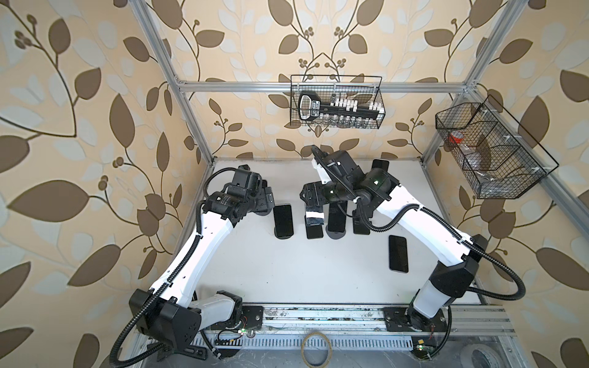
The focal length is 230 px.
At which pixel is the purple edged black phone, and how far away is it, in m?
(398, 257), 0.883 m
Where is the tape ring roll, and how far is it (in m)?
(329, 345), 0.703 m
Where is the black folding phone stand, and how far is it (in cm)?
(359, 227), 95.8 cm
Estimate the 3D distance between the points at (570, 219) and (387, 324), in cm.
56.5
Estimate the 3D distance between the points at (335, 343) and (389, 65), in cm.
100.6
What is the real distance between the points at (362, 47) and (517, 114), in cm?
55.6
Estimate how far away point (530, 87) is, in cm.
69.0
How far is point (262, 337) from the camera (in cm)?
72.0
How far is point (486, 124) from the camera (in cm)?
80.2
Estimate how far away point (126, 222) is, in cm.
69.8
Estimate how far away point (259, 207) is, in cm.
69.0
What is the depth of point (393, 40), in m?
0.814
